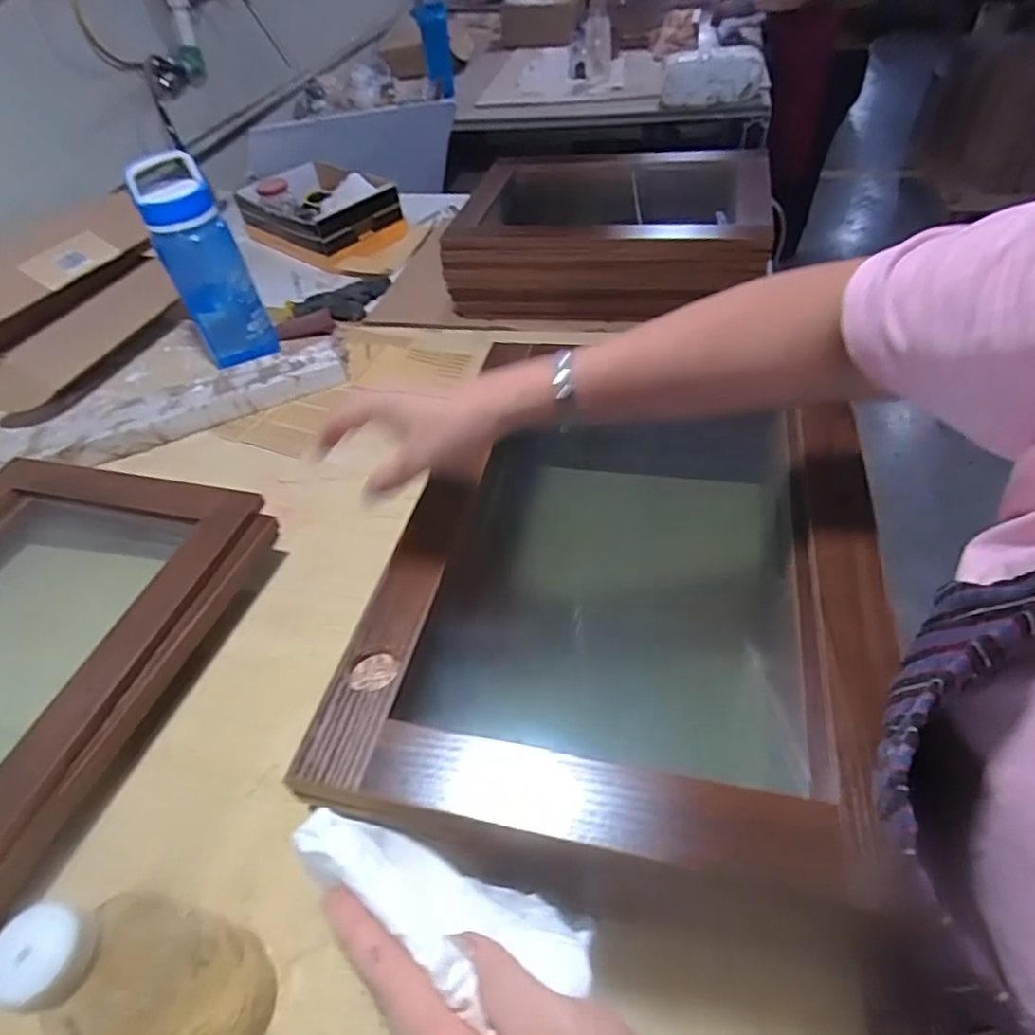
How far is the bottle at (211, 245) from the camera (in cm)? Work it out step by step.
Edge pixels: (152, 154), (249, 361)
True size: about 32.6 cm
Size in pixels = sqrt((249 - 152)^2 + (361 - 154)^2) = 229 px
Focal length: about 620 px
Depth = focal length * true size / size in pixels = 620 * 32.6 / 229 = 88.3 cm
